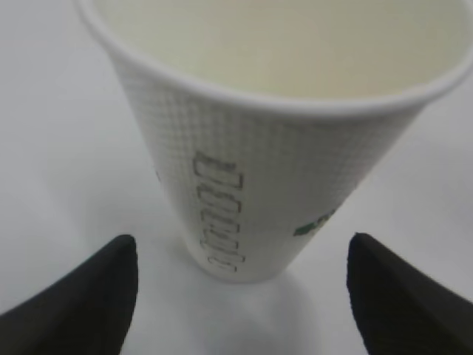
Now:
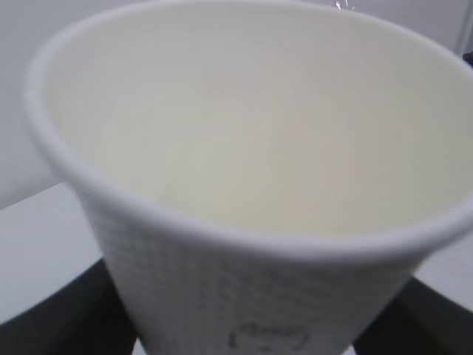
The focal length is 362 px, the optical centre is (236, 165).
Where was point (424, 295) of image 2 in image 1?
on the gripper
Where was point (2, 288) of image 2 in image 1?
[17, 14]
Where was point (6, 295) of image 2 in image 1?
[21, 19]
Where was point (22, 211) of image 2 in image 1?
out of view
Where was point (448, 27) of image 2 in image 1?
out of view
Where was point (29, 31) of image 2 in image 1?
out of view
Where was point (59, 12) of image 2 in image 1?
out of view
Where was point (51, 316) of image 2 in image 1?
on the gripper
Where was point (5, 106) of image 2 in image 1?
out of view
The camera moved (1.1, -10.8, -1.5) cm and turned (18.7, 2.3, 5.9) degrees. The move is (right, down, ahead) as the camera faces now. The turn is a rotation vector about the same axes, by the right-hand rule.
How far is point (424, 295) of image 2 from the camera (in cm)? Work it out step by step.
Match in image 1: it moves with the camera, so can't triangulate
Depth by eye ≈ 7.6 cm
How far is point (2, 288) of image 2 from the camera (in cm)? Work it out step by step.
Match in image 1: (17, 14)
Lens distortion: small
Corrected for the turn = (17, 14) rotated by (-18.7, -2.3, -5.9) degrees = (4, 160)
Disparity in y = 160 - 288 = -128 px
Pixels from centre = 160 - 165 = -5 px
Depth = (focal length × move down - pixels from centre × move ahead) / disparity = (362 × (-10.8) - (-5) × (-1.5)) / (-128) = (-3909.6 - 7.5) / (-128) = -3917.1 / (-128) = 30.6 cm
